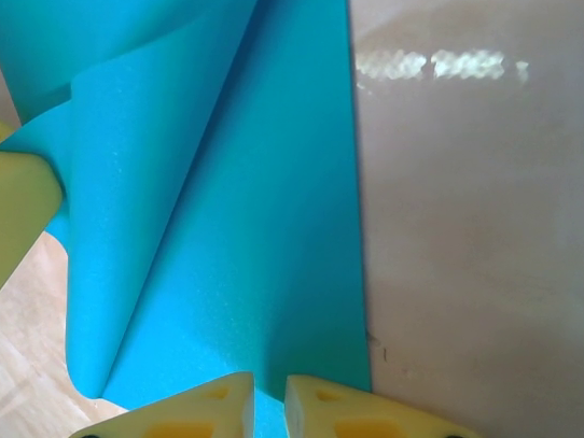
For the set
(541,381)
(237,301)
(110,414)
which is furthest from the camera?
(110,414)

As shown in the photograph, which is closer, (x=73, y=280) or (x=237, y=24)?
(x=237, y=24)

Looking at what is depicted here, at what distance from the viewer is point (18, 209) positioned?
87 millimetres

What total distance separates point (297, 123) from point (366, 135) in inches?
0.44

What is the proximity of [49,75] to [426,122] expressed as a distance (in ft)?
0.283

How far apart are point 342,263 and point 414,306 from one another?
0.014 metres

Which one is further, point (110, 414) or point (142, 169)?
point (110, 414)

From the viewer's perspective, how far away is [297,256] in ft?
0.252

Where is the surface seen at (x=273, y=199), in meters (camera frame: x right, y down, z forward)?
(-0.003, -0.003, 0.075)

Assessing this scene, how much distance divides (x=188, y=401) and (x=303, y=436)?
2.1 centimetres

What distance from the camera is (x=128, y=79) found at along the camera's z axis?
0.063 m

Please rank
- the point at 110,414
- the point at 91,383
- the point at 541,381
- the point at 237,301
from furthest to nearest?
the point at 110,414 → the point at 91,383 → the point at 237,301 → the point at 541,381

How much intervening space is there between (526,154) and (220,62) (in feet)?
0.148

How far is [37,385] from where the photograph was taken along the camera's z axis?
0.182 meters

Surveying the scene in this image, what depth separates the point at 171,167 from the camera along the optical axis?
0.245 feet

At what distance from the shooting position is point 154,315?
106 millimetres

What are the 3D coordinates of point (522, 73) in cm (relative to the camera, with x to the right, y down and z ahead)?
(2.7, -1.7, 5.2)

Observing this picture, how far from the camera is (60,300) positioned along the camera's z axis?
5.51 inches

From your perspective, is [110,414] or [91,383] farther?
[110,414]

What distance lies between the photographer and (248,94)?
0.070 m

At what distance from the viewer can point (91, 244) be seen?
85mm

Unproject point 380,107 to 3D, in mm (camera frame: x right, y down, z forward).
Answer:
(13, -16, 62)

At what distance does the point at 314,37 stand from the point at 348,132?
0.048 feet
